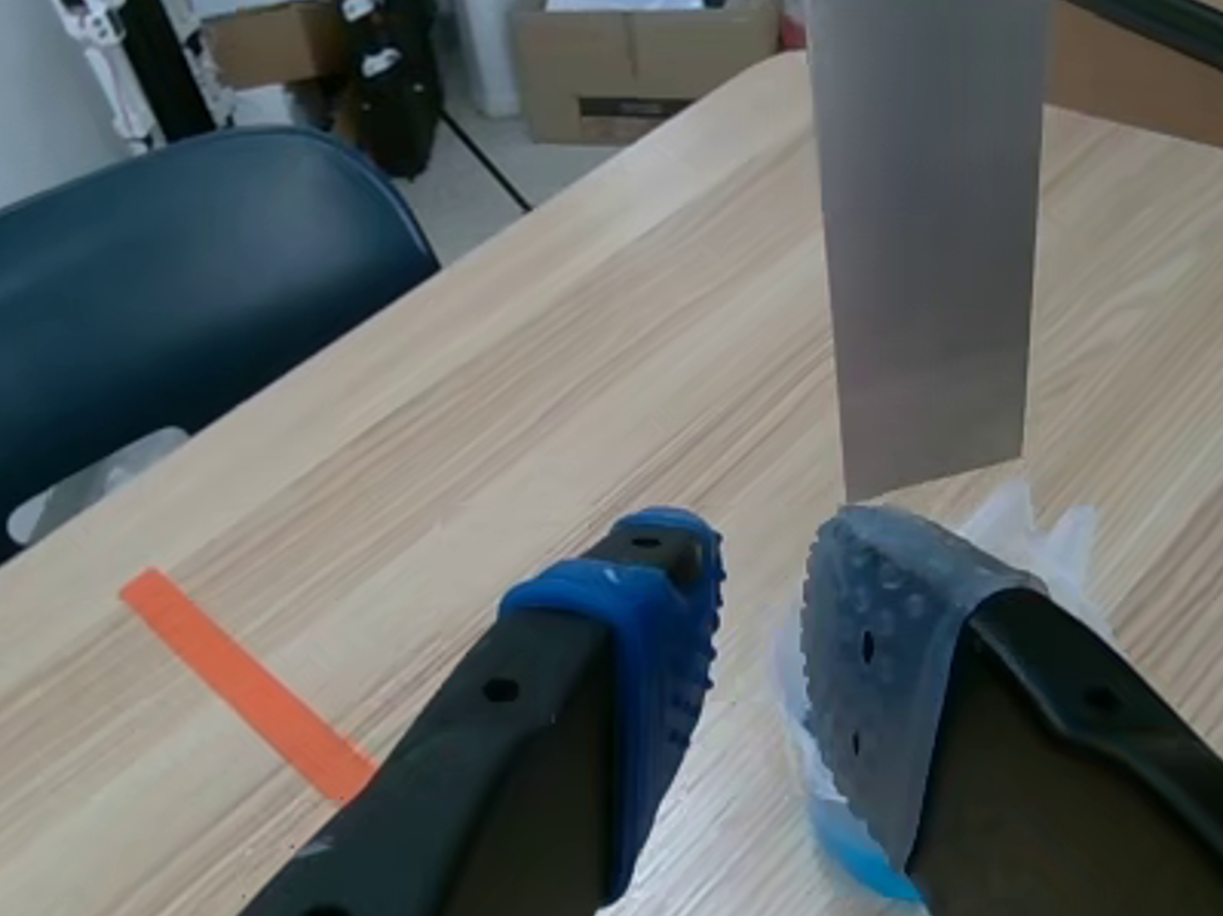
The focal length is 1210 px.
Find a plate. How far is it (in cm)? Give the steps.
Position in the image: (921, 154)
Edge pixels: (819, 159), (1040, 159)
Size in the image = 1040 − 819 = 221 px
Physical size ≈ 4.6 cm
Depth = focal length × physical size / size in the image = 1210 × 4.6 / 221 = 25.2 cm
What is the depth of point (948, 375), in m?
0.288
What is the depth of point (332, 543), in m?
0.521
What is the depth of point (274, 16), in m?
2.026
